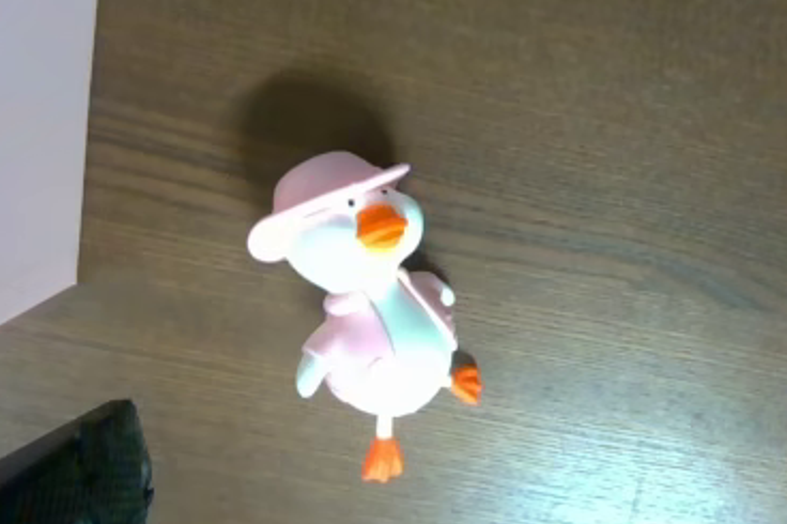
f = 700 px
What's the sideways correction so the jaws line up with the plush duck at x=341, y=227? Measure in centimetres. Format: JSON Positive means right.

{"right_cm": -5.0}

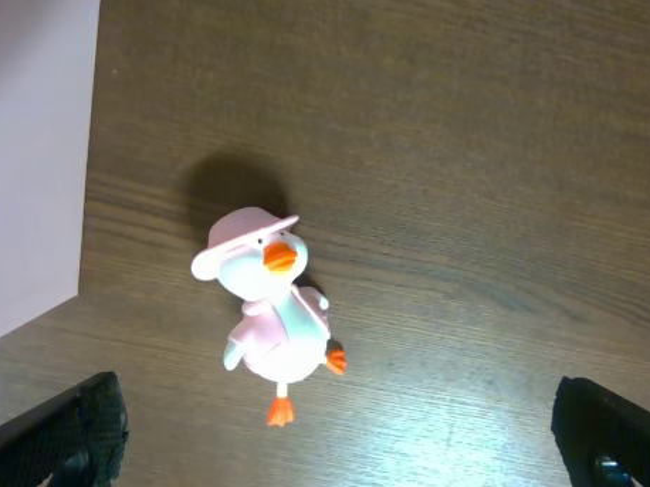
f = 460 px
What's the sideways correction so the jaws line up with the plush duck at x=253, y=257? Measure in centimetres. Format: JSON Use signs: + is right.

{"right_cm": -5.0}

